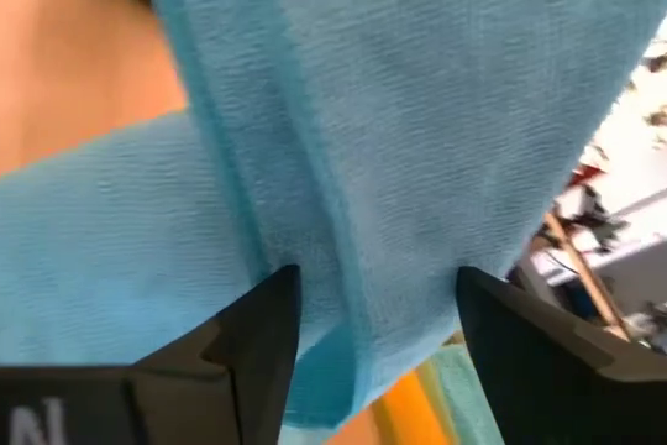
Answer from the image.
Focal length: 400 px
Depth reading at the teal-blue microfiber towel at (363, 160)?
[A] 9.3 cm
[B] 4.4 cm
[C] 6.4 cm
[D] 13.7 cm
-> A
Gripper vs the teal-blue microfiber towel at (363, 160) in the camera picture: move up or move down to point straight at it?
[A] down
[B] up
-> B
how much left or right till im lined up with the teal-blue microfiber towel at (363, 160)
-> 0.4 cm to the left
